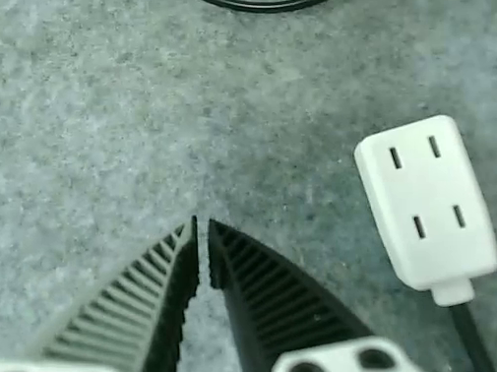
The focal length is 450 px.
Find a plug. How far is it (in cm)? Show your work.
Position in the image: (432, 217)
Edge pixels: (401, 126), (460, 303)
Apparent size = √((460 − 401)² + (303 − 126)²) = 187 px
Real size ≈ 5.5 cm
Distance = focal length × real size / apparent size = 450 × 5.5 / 187 = 13.2 cm
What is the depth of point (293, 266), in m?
0.106
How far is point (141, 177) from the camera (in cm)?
16.2
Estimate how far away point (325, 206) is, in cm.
15.5
